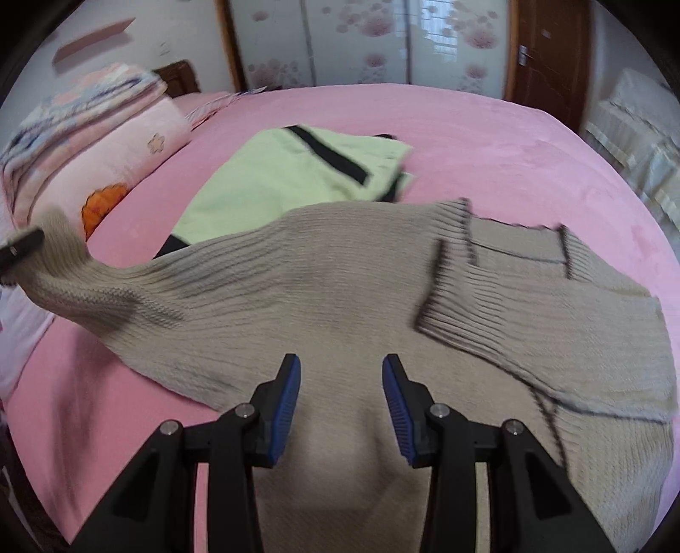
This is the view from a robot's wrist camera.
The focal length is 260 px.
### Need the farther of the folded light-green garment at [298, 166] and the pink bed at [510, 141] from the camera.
the pink bed

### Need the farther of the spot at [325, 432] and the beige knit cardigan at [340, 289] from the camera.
the beige knit cardigan at [340, 289]

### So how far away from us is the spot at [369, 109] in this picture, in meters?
0.647 m

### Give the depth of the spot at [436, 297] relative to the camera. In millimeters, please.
213 mm

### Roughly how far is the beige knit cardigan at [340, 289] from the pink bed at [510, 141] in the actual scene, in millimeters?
644 mm

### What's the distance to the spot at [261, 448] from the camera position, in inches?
2.6 in

